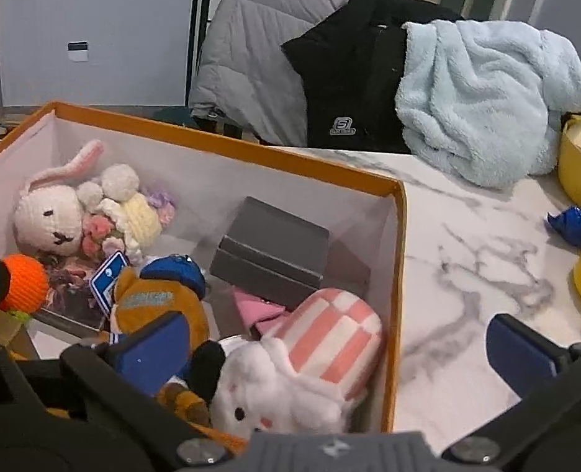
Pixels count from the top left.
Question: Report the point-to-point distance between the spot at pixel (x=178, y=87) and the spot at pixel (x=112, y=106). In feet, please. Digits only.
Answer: 1.0

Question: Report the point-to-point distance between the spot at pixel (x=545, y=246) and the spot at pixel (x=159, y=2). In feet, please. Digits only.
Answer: 5.3

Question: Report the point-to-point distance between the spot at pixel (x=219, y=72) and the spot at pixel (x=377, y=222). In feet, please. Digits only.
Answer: 2.0

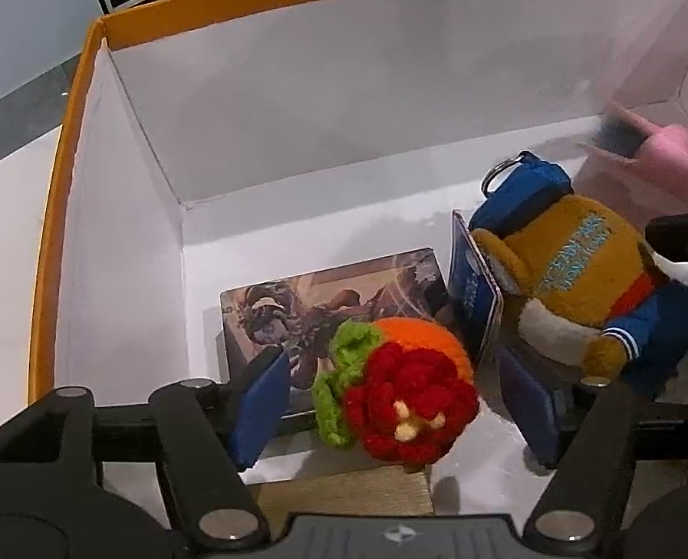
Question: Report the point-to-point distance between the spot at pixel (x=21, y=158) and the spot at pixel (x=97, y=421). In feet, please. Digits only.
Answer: 1.0

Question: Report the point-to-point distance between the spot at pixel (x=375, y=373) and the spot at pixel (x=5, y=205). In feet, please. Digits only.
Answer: 0.9

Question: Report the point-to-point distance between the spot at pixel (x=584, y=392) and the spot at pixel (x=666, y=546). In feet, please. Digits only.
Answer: 0.2

